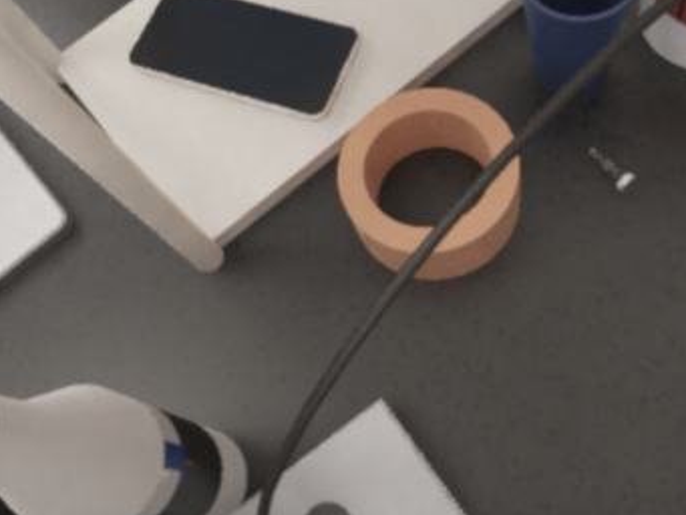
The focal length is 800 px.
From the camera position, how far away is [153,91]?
560mm

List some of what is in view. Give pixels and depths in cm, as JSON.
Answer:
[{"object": "bottle", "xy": [67, 457], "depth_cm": 31.5}]

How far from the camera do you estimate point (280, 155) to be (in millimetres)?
523

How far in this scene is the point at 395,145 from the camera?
0.50 metres

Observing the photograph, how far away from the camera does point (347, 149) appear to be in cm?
47.6

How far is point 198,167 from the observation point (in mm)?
532

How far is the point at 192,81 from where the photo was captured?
1.793 feet
